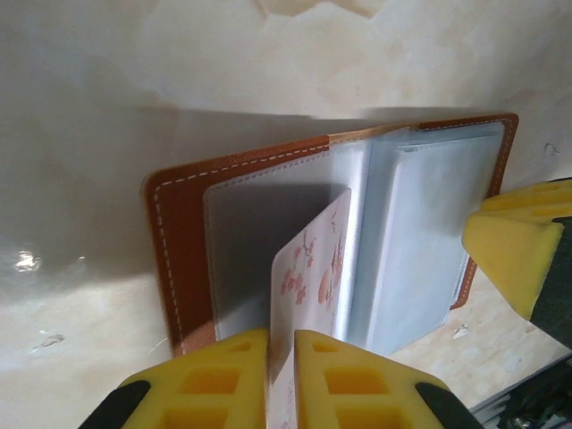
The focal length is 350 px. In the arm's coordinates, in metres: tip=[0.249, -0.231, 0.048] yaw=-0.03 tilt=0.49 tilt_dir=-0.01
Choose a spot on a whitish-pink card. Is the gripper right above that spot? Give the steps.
Whitish-pink card: pixel (308, 268)
Going straight down, the gripper lands at: (283, 345)
Offset right in the picture ≈ 0.013 m
Offset up in the picture ≈ 0.016 m
Picture right, in the arm's axes = (cos(yaw), sin(yaw)) = (cos(-0.03), sin(-0.03)) = (1.000, -0.030)
Picture up, in the arm's axes = (-sin(yaw), cos(yaw)) = (0.030, 1.000)
Move = offset right × picture right + offset up × picture up = 0.013 × (1.000, -0.030) + 0.016 × (0.030, 1.000) = (0.013, 0.016) m
Target = tip + move = (0.249, -0.231) + (0.013, 0.016) = (0.262, -0.215) m
Length of the move = √(0.013² + 0.016²) = 0.021 m
Lined up (within 0.02 m)? 0.021 ≥ 0.02, so no
